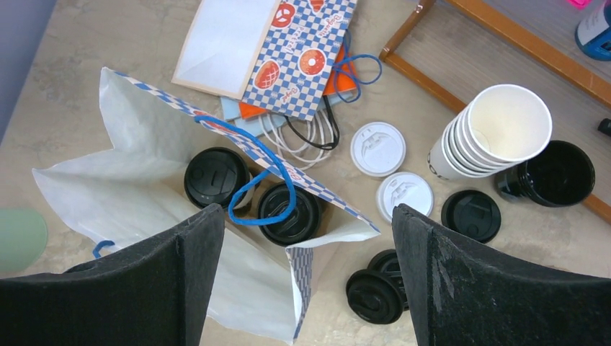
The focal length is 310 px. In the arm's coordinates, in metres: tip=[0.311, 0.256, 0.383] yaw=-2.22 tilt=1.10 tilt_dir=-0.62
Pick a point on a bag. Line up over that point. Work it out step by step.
Bag: at (113, 191)
Spot straight below the gripper: (323, 233)
Gap right in the image ≈ -0.230 m
Gap up in the image ≈ 0.042 m
Image right, in the arm's axes = (cos(yaw), sin(yaw)) = (cos(-2.22), sin(-2.22)) = (-0.605, -0.797)
Image up, in the arm's axes = (-sin(yaw), cos(yaw)) = (0.797, -0.605)
Move = gap right * image right + gap up * image up = -0.230 * (-0.605, -0.797) + 0.042 * (0.797, -0.605) = (0.173, 0.158) m
New position = tip + move = (0.311, 0.256) + (0.173, 0.158) = (0.484, 0.414) m
Length of the move = sqrt(0.173^2 + 0.158^2) = 0.234 m
Lined up to begin with (within 0.02 m)? 0.234 >= 0.02, so no
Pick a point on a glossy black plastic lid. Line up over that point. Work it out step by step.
Glossy black plastic lid: at (372, 291)
Spot straight below the gripper: (323, 233)
Gap right in the image ≈ 0.069 m
Gap up in the image ≈ -0.084 m
Image right, in the arm's axes = (cos(yaw), sin(yaw)) = (cos(-2.22), sin(-2.22)) = (-0.605, -0.797)
Image up, in the arm's axes = (-sin(yaw), cos(yaw)) = (0.797, -0.605)
Move = gap right * image right + gap up * image up = 0.069 * (-0.605, -0.797) + (-0.084) * (0.797, -0.605) = (-0.109, -0.004) m
New position = tip + move = (0.311, 0.256) + (-0.109, -0.004) = (0.202, 0.252) m
Length of the move = sqrt((-0.109)^2 + (-0.004)^2) = 0.109 m
Lined up to begin with (within 0.02 m)? 0.109 >= 0.02, so no
